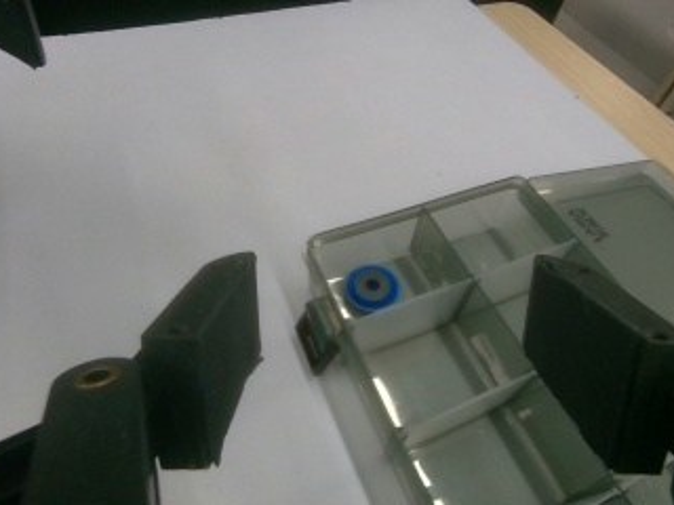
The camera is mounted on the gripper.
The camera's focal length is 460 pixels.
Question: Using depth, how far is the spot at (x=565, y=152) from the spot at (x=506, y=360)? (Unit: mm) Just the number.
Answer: 202

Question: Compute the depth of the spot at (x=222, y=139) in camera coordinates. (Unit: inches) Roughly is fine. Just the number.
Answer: 12

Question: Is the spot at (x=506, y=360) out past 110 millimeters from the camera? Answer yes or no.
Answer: Yes.

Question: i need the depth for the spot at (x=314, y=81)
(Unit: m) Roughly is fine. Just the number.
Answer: 0.36

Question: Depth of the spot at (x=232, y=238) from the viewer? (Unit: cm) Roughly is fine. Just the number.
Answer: 27

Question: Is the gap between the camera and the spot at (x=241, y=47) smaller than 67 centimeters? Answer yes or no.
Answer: Yes.

